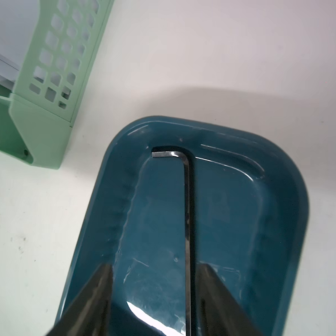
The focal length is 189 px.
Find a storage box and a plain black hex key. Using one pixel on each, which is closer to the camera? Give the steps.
Storage box: at (300, 203), depth ≈ 12.7 cm
Plain black hex key: at (188, 218), depth ≈ 20.2 cm
Comparison: 12.7 < 20.2
Closer to the camera: storage box
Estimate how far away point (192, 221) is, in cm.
20.3
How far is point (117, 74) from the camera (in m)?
0.267
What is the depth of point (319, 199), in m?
0.175
